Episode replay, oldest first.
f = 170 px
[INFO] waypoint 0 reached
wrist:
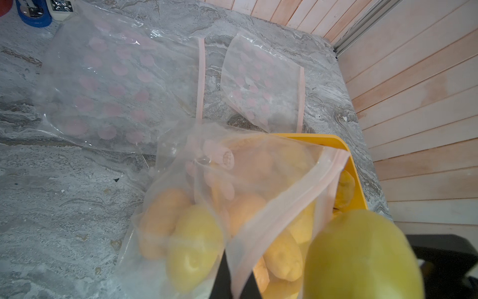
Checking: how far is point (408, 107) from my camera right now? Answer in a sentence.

That's 514 mm.

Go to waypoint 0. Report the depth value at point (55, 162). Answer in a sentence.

It's about 236 mm away.

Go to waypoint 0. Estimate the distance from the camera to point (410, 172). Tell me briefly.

Around 521 mm.

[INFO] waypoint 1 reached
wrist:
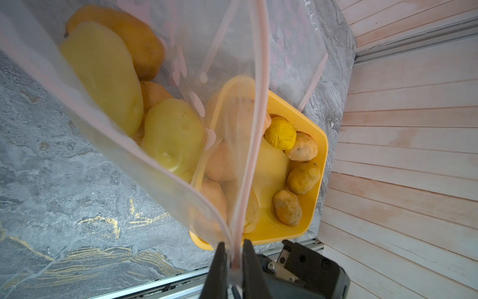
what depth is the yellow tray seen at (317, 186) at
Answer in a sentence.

It's about 419 mm away.

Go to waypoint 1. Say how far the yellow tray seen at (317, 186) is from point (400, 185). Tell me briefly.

Approximately 344 mm.

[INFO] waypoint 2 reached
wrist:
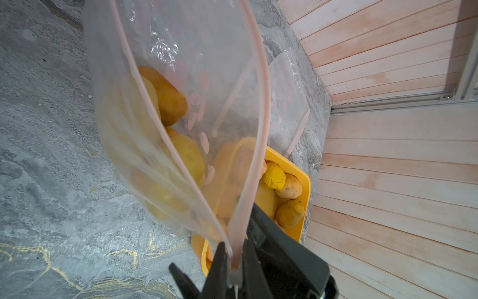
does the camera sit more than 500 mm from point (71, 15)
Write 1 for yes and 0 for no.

0

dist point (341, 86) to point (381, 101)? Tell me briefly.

About 174 mm, straight-line.

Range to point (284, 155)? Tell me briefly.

Depth: 519 mm.

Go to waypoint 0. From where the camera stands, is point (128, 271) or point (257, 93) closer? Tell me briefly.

Point (128, 271), by the look of it.

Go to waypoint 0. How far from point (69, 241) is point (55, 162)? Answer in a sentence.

It comes to 104 mm.

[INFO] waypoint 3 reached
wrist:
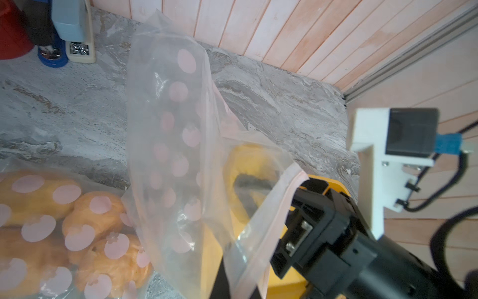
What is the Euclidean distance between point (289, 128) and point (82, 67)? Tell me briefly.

Close to 467 mm.

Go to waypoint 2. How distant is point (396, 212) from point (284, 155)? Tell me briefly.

Looks like 455 mm.

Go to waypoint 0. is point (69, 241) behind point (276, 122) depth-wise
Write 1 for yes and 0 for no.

0

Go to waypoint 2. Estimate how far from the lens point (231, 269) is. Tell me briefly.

Looks like 91 mm.

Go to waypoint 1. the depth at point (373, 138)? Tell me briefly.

Depth: 600 mm.

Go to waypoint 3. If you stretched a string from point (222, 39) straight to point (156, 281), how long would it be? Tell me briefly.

505 mm

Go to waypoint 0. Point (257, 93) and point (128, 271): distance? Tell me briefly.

About 402 mm.

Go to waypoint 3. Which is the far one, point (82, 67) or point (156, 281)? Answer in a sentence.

I think point (82, 67).

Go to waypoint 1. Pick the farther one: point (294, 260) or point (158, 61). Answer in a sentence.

That would be point (158, 61).

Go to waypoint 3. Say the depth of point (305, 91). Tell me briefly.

About 544 mm.

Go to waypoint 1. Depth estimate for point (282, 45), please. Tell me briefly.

Close to 376 mm.

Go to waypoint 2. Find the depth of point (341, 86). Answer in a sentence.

It's 675 mm away.

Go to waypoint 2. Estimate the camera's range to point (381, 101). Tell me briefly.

Estimated at 679 mm.

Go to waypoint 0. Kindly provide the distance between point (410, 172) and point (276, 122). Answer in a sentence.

I'd say 477 mm.

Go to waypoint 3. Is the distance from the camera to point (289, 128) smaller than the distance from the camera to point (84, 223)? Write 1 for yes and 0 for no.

0

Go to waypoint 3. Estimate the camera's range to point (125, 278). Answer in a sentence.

It's roughly 199 mm from the lens.

